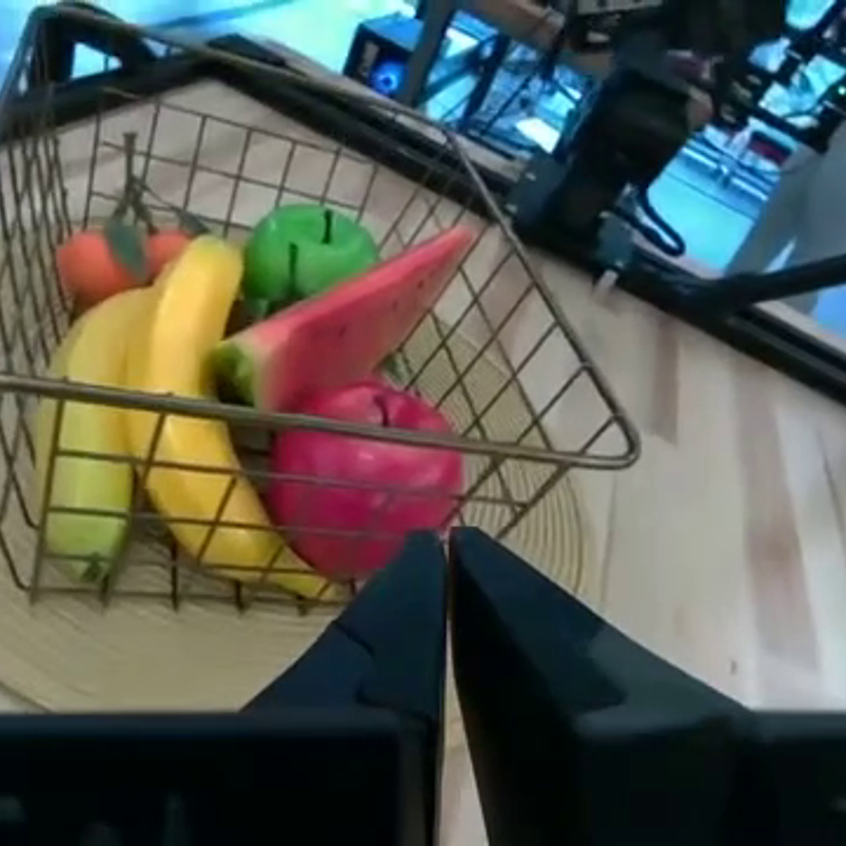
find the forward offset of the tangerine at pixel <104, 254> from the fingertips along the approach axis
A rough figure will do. 28 cm
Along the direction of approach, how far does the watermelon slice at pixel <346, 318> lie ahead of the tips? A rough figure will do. 22 cm
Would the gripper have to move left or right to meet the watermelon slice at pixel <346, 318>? left
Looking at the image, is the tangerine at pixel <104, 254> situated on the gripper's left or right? left
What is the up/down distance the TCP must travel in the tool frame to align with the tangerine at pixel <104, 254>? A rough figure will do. up: 1 cm
